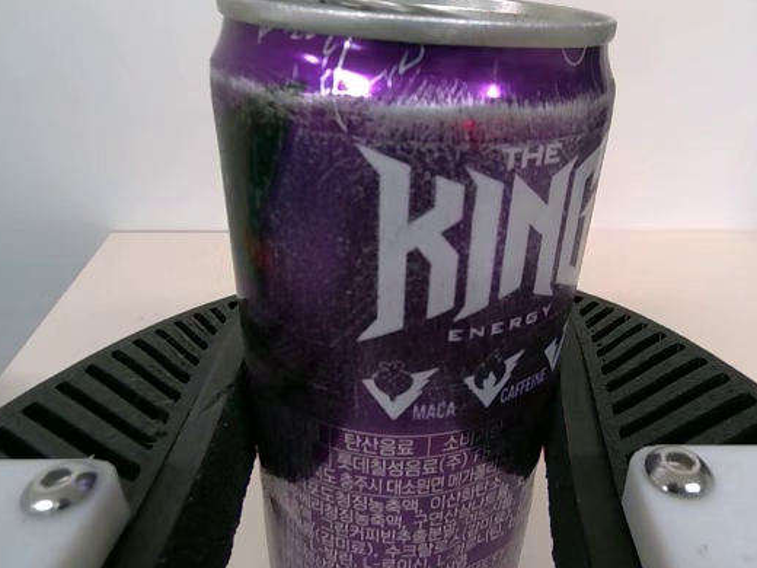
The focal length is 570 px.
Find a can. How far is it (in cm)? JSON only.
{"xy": [415, 208], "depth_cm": 6.7}
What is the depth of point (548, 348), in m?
0.090
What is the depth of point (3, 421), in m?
0.079
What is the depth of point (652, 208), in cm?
35.1
